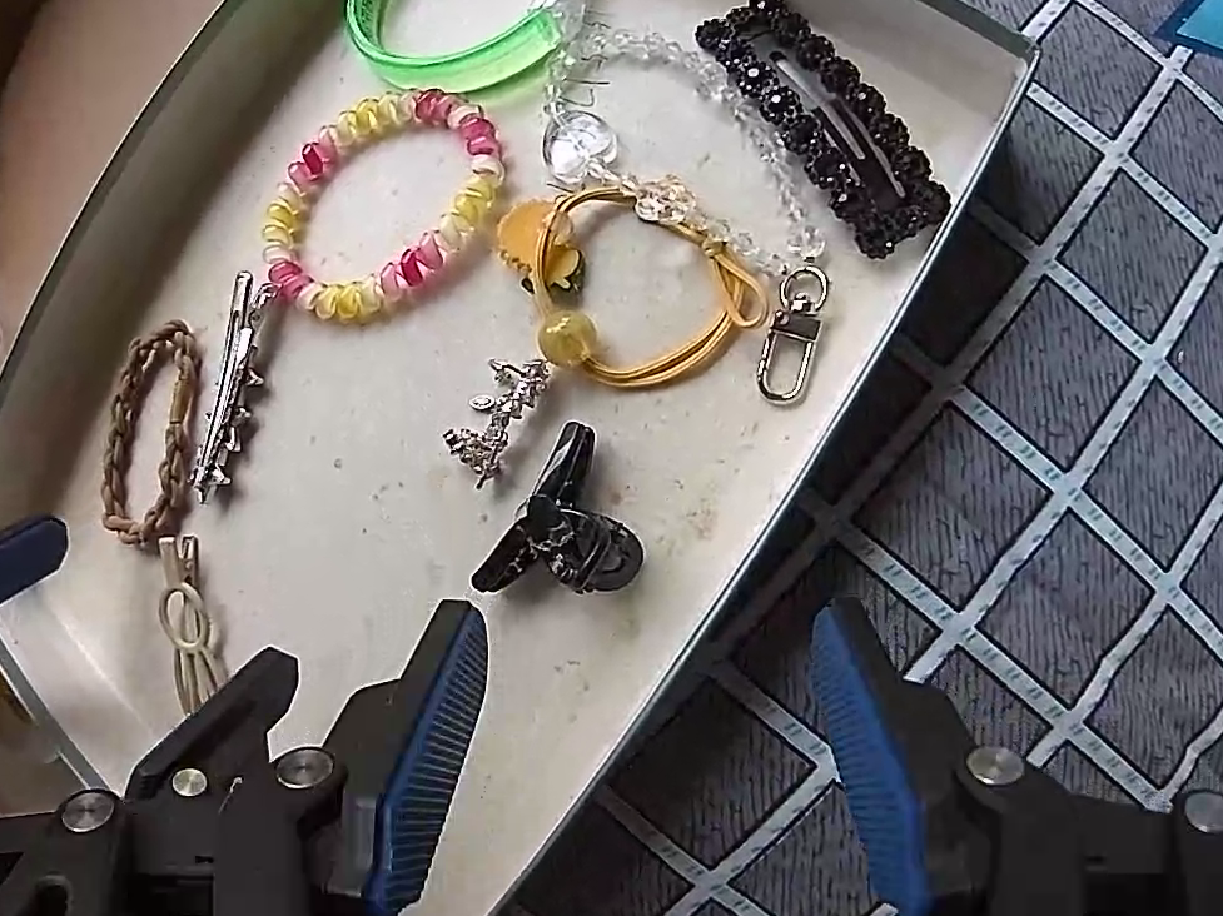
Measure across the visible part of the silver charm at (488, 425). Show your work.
True size ≈ 2.7 cm
Edge pixels: (467, 465), (521, 364)
Size in the image = √((521 - 467)² + (465 - 364)²) = 115 px
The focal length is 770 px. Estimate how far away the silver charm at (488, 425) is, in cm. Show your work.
Depth = focal length · true size / size in the image = 770 · 2.7 / 115 = 18.1 cm
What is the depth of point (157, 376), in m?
0.203
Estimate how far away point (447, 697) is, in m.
0.099
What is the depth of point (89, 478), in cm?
20.5
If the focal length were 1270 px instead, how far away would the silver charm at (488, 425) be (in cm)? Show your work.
Depth = focal length · true size / size in the image = 1270 · 2.7 / 115 = 29.8 cm
